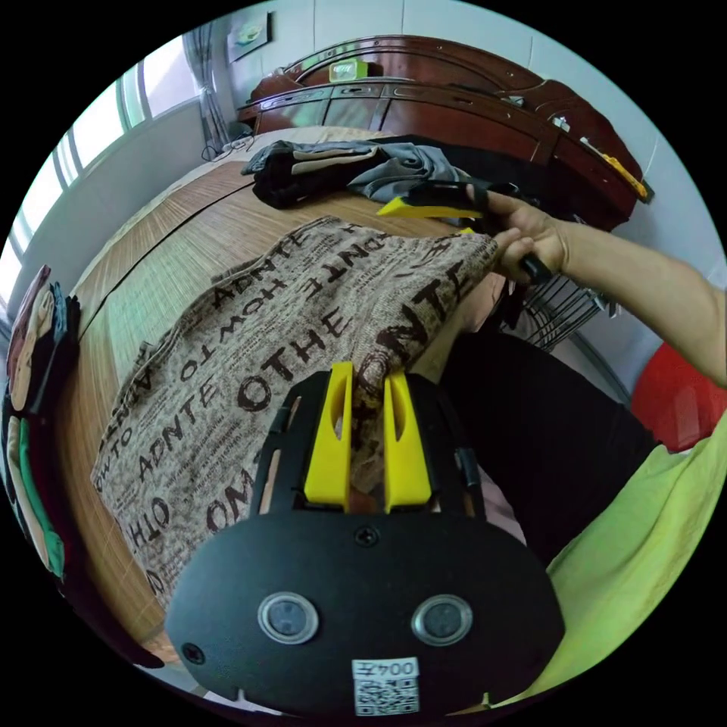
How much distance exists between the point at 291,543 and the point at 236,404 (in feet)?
0.638

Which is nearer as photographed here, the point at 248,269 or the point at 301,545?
the point at 301,545

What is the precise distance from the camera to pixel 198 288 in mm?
293

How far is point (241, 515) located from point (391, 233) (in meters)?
0.461

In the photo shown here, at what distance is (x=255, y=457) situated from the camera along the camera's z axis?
0.173 m

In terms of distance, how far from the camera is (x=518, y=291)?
439 millimetres

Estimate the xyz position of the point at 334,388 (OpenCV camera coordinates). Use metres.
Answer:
(-0.016, 0.009, 0.101)

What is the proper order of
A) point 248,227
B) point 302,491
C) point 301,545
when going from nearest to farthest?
1. point 301,545
2. point 302,491
3. point 248,227

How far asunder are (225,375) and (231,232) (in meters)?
0.370

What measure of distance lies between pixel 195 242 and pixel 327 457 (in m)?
0.590

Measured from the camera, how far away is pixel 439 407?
3.69 inches

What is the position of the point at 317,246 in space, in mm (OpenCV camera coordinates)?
(-78, -189, 290)

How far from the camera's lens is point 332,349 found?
0.217 m

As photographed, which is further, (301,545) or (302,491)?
(302,491)

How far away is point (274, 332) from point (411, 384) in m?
0.185

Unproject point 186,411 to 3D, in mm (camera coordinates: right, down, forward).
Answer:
(-219, 49, 199)

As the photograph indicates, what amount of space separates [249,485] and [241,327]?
194mm

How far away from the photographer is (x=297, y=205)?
39.4 centimetres

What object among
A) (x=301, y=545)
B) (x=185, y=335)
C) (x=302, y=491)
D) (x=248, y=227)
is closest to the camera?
(x=301, y=545)

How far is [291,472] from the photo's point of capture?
0.066m

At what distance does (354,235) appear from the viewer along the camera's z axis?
28.8 centimetres

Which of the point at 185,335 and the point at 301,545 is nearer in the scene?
the point at 301,545

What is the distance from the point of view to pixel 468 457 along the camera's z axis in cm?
7.2
